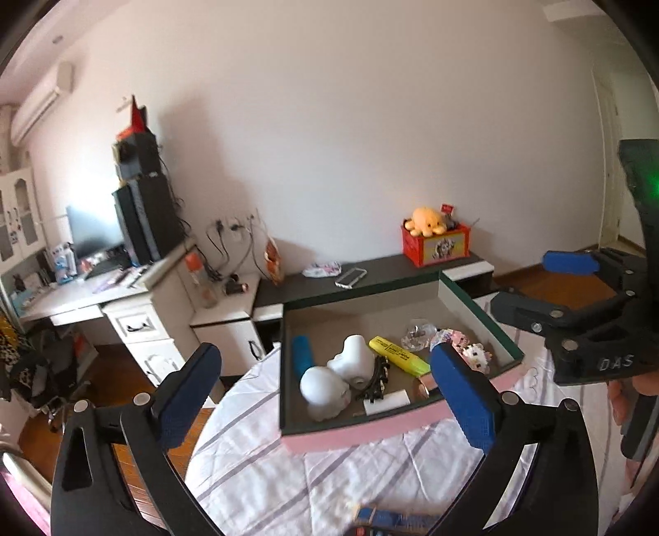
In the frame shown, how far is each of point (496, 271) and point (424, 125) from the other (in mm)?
1114

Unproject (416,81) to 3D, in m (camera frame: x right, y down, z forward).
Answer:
(0.490, -0.993, 0.990)

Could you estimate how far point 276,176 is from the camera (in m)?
1.136

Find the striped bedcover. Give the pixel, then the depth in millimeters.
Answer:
(371, 466), 194 millimeters

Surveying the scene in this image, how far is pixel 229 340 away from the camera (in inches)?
40.83

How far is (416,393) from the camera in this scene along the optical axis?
25.8 centimetres

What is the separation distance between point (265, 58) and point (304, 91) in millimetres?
279

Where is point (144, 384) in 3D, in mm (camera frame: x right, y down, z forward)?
(-1097, 693, 1160)

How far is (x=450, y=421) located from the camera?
218 mm

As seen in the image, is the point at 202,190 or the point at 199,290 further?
the point at 202,190

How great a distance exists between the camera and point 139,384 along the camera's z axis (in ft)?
3.786

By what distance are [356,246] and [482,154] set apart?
96.2 centimetres

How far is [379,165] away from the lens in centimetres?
116.4

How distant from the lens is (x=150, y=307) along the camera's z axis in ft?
2.483

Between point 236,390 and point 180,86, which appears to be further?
point 180,86

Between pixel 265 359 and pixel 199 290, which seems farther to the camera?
pixel 199 290

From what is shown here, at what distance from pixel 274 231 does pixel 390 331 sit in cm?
98.3

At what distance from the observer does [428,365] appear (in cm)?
27.9
